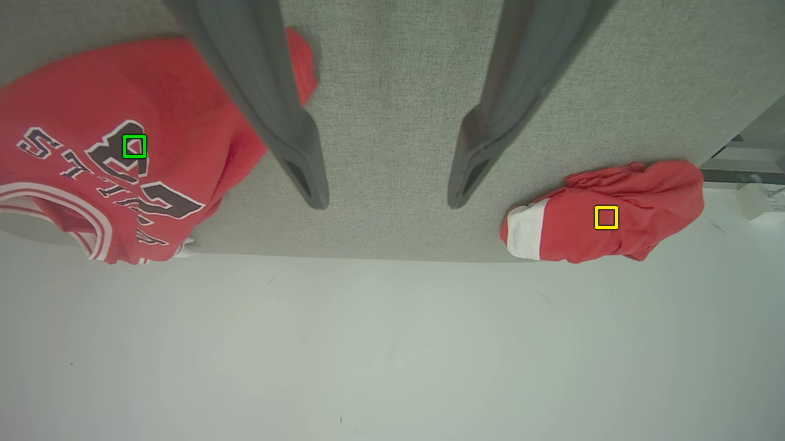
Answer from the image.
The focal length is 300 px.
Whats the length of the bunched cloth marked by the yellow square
I'd say 199 mm.
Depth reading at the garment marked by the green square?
Roughly 224 mm.
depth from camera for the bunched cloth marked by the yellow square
About 279 mm.
